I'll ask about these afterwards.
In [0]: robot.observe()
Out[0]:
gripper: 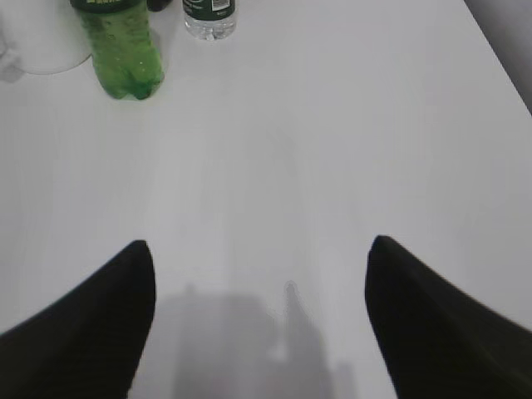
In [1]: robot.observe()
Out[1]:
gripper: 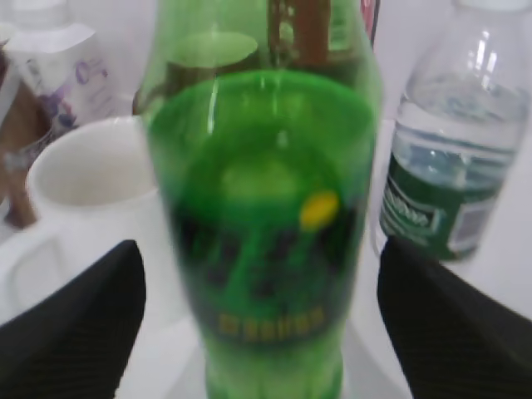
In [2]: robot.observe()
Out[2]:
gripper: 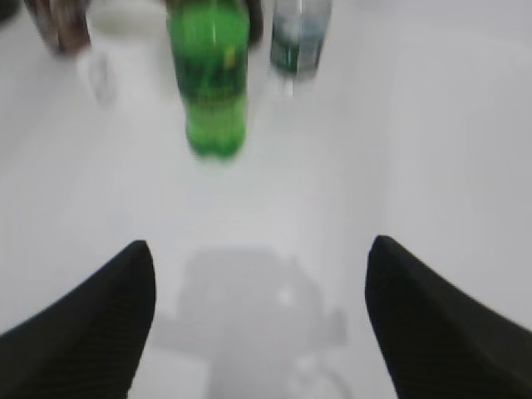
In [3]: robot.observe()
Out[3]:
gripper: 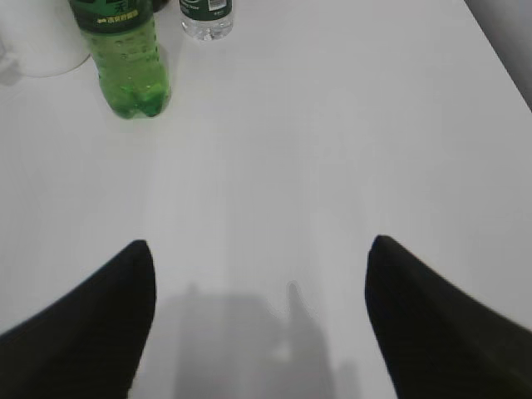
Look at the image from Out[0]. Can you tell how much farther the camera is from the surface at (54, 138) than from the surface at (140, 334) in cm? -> 20.3
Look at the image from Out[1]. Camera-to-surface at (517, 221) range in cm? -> 32.8
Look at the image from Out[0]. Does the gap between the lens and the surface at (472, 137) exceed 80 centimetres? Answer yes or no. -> No.
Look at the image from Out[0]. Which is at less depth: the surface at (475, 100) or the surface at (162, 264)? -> surface at (162, 264)
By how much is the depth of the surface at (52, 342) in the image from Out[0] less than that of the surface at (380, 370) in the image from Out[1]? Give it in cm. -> 17.1
